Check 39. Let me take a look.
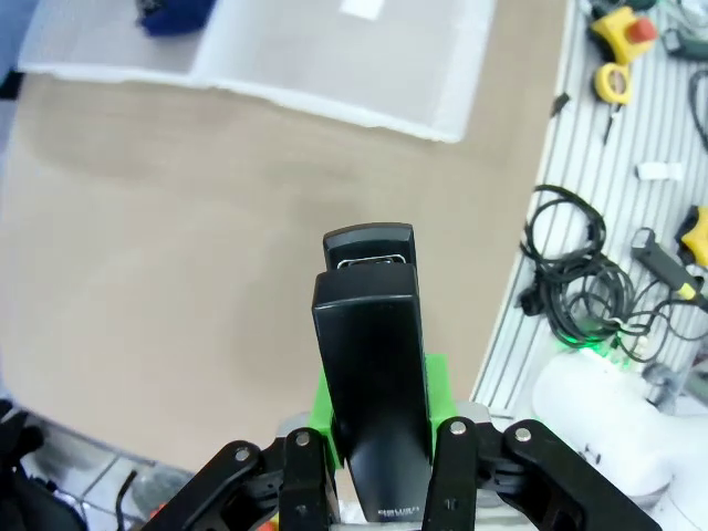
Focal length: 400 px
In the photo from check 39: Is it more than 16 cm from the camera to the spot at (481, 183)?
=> yes
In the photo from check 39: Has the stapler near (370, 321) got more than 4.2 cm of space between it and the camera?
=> yes
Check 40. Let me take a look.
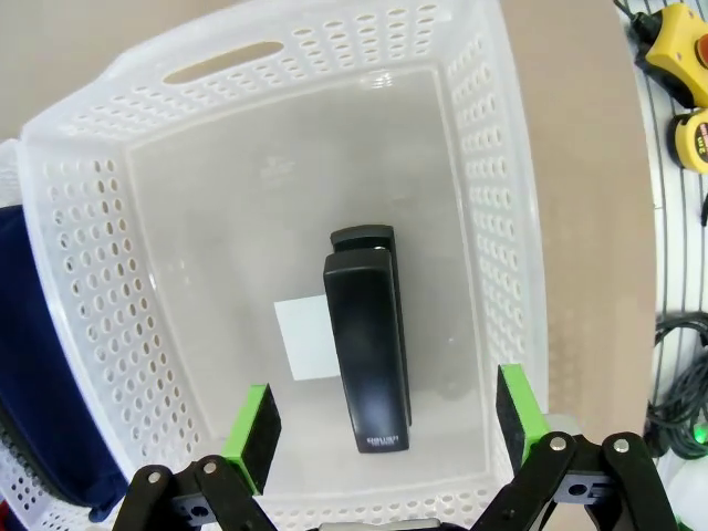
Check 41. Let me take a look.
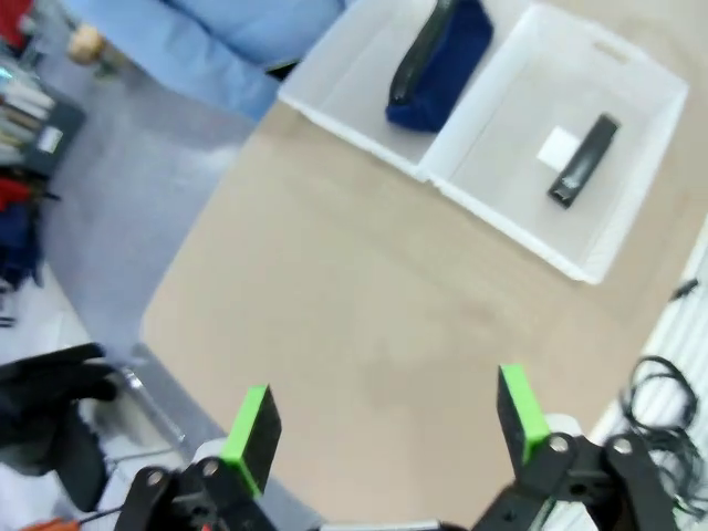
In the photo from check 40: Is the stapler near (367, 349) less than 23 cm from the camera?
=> yes
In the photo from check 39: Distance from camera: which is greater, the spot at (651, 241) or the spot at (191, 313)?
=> the spot at (651, 241)
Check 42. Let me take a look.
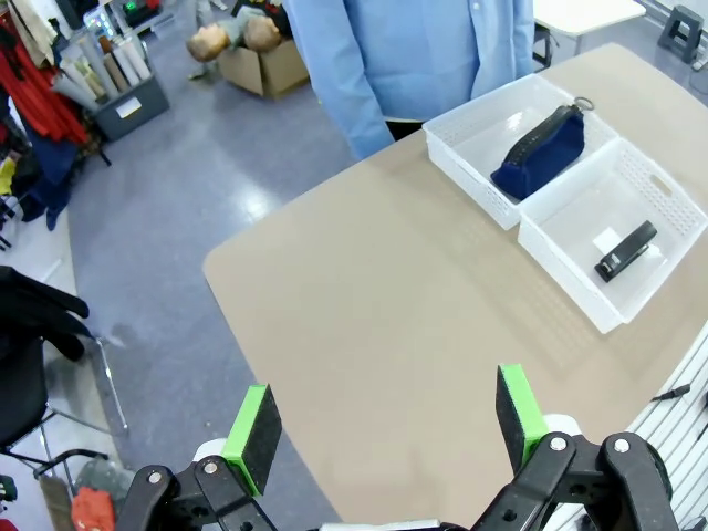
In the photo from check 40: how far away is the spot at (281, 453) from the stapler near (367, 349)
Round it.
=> 12 cm
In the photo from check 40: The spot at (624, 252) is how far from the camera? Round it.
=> 20 cm
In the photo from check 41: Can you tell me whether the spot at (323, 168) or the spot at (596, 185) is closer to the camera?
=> the spot at (596, 185)
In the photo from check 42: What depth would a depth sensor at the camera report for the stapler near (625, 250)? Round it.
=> 50 cm
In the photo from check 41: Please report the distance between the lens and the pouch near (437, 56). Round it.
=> 41 cm
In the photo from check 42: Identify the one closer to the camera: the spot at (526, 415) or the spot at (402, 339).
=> the spot at (526, 415)
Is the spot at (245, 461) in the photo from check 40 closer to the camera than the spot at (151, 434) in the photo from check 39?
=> yes
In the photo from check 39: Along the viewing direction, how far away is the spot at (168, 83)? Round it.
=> 33 cm
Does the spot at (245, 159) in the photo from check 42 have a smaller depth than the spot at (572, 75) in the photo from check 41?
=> no
